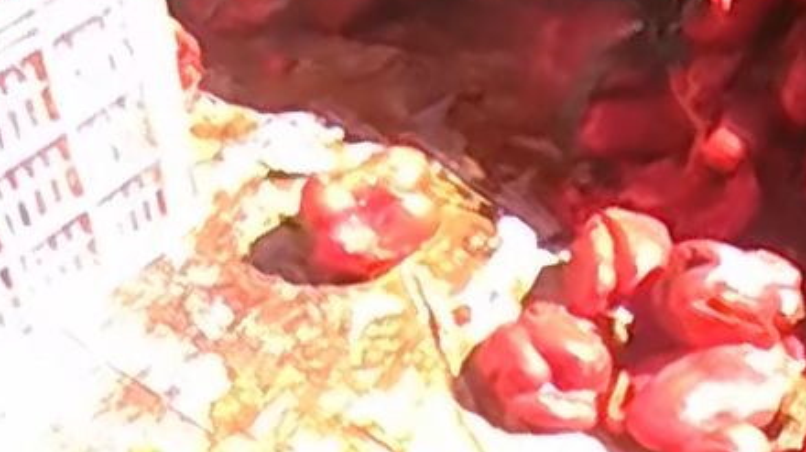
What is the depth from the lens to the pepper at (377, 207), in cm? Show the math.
Opposite edges: (303, 247), (439, 207)
True size across the view ≈ 12.3 cm
Size in the image = √((439 − 303)² + (247 − 207)²) = 142 px
Focal length ≈ 1360 px
Depth = focal length × true size ÷ size in the image = 1360 × 12.3 ÷ 142 = 117.8 cm
